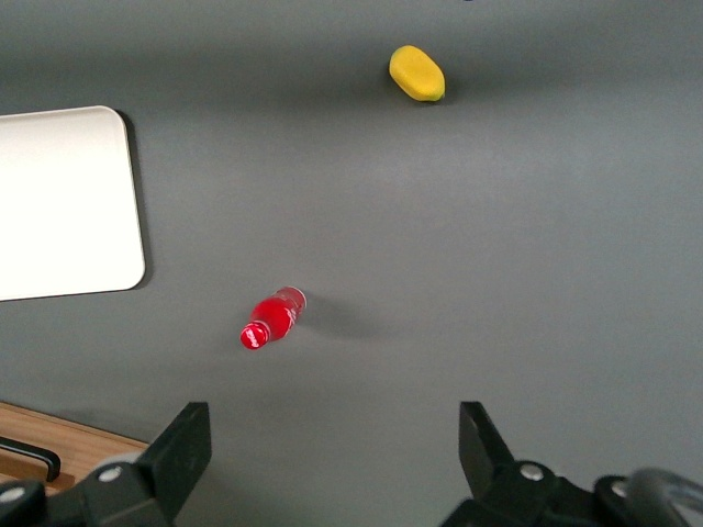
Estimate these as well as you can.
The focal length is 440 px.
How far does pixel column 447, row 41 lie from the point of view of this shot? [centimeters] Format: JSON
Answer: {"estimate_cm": 57.2}
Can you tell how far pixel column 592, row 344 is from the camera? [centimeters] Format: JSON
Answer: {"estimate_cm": 61.7}
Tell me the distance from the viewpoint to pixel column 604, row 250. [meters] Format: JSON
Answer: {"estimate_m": 0.598}
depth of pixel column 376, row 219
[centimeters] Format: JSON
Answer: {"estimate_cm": 60.7}
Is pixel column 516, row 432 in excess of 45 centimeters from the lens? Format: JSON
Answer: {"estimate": true}
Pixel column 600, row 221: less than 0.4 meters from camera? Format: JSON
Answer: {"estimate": false}
